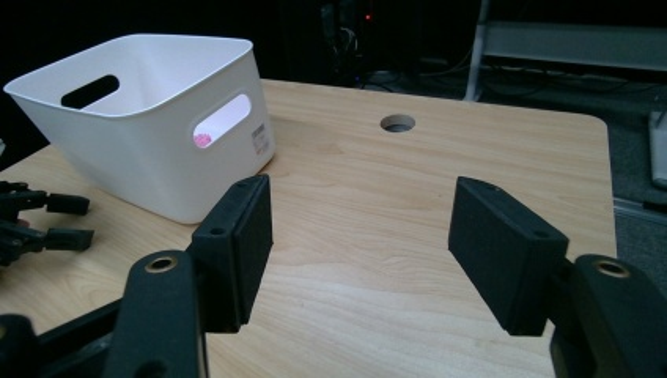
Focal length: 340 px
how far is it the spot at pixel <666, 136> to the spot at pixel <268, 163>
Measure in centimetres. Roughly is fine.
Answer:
159
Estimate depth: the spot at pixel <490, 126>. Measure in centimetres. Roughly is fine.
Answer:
45
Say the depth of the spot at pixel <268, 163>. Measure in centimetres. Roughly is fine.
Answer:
46
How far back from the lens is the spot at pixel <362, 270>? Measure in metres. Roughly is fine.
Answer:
0.31
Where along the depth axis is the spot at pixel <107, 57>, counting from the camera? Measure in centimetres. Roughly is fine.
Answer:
47
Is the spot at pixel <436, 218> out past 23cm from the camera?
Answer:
yes
